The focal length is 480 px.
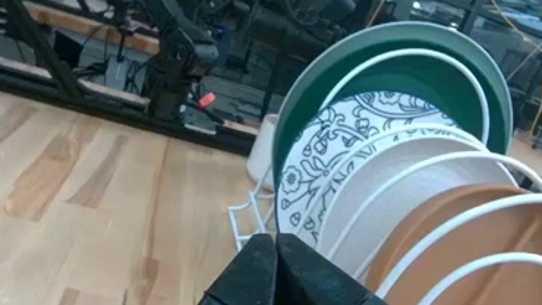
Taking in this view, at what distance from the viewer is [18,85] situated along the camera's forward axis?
0.69 metres

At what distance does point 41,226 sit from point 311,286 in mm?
390

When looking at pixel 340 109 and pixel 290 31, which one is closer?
pixel 340 109

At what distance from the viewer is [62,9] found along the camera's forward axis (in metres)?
2.01

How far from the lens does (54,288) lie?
1.106ft

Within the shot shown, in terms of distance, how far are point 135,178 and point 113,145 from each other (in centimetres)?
9.6

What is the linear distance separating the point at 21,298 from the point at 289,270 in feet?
0.99

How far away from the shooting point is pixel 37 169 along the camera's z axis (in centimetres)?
49.7

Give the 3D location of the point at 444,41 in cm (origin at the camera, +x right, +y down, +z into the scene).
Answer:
(16.2, -10.3, 46.1)

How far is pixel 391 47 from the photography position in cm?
45.1

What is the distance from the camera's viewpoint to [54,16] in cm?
192.3

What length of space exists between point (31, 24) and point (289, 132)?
451 mm

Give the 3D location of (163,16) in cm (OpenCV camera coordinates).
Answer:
(-15.9, -19.8, 70.1)

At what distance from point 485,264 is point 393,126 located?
195 mm

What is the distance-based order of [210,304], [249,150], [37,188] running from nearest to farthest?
1. [210,304]
2. [37,188]
3. [249,150]

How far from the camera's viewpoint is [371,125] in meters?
0.47

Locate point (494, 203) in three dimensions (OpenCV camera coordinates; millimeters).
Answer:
(125, 29, 273)

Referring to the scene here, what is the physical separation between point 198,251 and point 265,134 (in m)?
0.25

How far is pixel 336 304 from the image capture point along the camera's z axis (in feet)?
0.23

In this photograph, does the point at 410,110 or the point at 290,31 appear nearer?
the point at 410,110

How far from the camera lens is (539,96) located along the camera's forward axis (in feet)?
12.56

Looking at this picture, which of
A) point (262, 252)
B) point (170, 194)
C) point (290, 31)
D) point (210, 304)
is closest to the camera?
point (210, 304)

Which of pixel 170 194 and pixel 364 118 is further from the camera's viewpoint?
pixel 170 194
